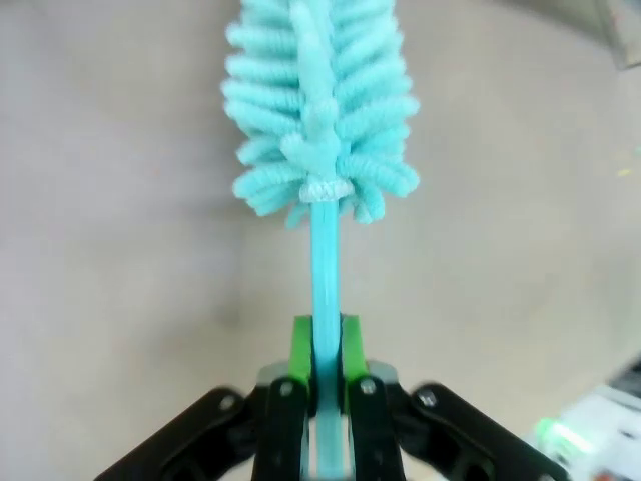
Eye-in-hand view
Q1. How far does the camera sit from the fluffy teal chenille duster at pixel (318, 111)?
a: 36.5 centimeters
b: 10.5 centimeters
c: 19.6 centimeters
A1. b

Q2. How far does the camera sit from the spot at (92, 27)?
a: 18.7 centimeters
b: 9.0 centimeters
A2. a

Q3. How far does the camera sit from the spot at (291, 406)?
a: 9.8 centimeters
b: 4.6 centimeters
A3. a

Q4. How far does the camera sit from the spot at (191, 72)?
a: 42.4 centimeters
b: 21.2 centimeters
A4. b

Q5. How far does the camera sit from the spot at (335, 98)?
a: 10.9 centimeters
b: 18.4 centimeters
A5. a

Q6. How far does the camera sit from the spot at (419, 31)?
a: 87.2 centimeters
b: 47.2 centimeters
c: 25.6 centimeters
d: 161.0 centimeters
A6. c

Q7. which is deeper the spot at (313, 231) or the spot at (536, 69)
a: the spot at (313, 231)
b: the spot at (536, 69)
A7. b

